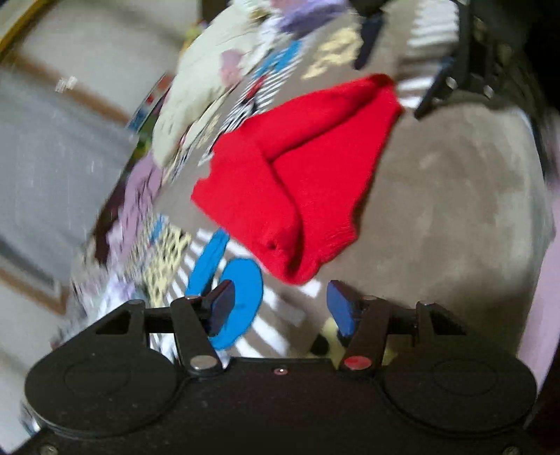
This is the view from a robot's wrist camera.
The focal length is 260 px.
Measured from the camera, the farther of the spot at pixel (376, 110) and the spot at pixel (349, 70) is the spot at pixel (349, 70).
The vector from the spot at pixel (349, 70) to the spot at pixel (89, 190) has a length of 171.3 cm.
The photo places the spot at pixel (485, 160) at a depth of 9.6 cm.
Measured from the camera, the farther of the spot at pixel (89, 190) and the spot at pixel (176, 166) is the spot at pixel (89, 190).
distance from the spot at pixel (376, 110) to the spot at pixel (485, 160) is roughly 9.6 cm
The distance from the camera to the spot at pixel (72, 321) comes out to 132.1 cm.
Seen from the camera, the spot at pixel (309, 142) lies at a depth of 21.9 cm.
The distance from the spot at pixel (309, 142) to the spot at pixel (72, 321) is 202.1 cm.
